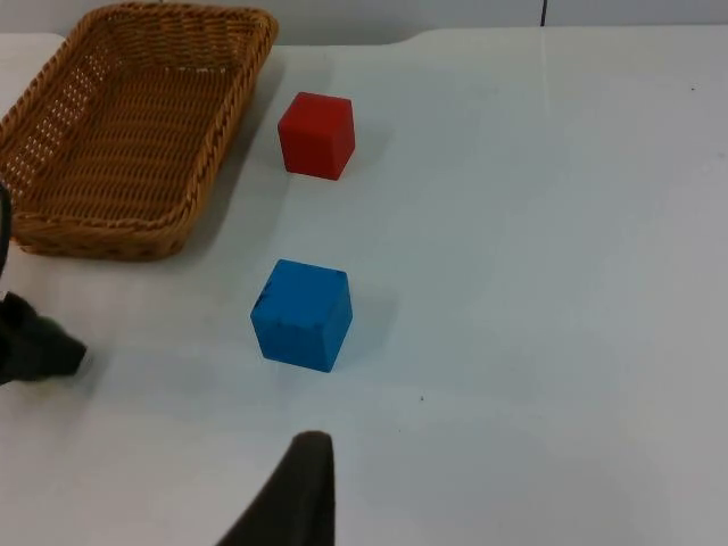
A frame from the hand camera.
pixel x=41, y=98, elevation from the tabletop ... 58 millimeters
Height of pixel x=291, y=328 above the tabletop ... 44 millimeters
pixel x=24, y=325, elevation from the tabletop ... 88 millimeters
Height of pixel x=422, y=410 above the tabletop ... 0 millimeters
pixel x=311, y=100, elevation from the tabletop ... 47 millimeters
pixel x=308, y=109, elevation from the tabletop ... 47 millimeters
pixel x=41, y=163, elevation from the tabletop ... 25 millimeters
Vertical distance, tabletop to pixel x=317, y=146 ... 33 millimeters
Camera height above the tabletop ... 384 millimeters
